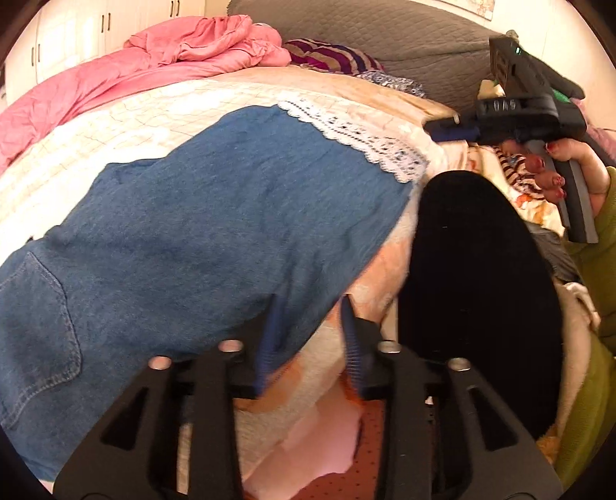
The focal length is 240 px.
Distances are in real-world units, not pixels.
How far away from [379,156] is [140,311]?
251 millimetres

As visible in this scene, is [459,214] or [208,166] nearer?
[208,166]

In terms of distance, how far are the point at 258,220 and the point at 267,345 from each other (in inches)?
3.66

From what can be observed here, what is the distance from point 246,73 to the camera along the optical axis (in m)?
0.65

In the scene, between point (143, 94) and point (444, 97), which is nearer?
point (143, 94)

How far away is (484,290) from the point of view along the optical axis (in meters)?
0.16

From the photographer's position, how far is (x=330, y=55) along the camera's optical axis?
858 mm

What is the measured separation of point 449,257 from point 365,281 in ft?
0.32

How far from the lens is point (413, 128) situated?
1.208 ft

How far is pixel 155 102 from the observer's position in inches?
14.34

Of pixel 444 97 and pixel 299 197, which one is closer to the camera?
pixel 299 197

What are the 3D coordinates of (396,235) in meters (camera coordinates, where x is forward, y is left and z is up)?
(0.201, -0.079, 0.009)

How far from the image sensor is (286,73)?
685 mm

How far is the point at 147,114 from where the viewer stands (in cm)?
30.9

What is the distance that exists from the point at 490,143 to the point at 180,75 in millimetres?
850

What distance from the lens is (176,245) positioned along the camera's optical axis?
13.1 centimetres

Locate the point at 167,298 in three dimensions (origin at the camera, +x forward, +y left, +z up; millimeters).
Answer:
(111, 76, -28)
